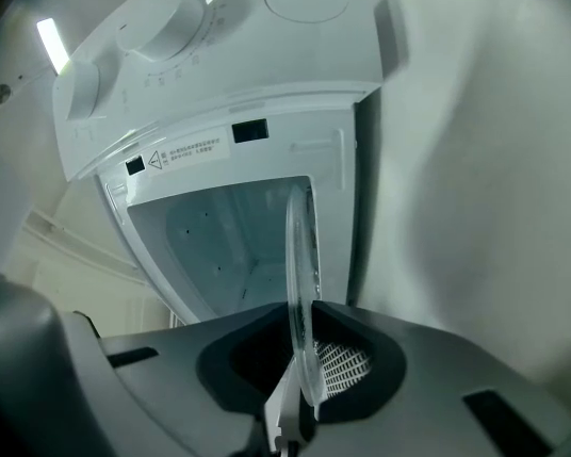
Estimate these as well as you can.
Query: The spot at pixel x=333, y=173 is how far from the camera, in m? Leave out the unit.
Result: 0.100
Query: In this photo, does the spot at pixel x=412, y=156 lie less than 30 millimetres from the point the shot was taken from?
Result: No
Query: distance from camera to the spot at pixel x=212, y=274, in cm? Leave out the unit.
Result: 30.1
